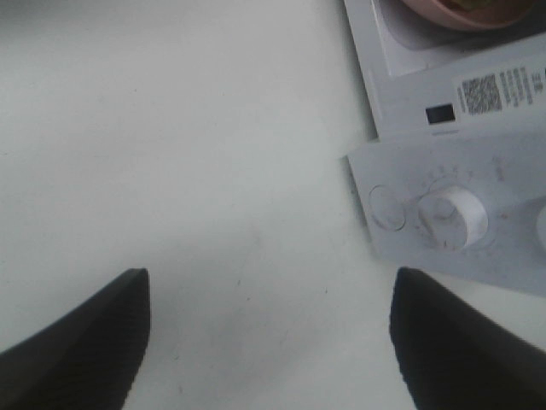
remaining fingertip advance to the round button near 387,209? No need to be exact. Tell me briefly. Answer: Something like 19 centimeters.
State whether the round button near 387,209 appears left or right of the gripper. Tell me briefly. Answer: Should be right.
